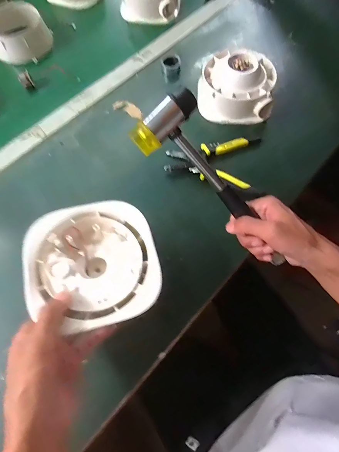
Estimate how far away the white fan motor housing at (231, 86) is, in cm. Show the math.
Edges: (197, 85), (275, 85)
Real span ≈ 14.0 cm
Span in the image = 275 - 197 = 78 px
Focal length ≈ 270 px
Depth = focal length * real span / span in the image = 270 * 14.0 / 78 = 48.5 cm
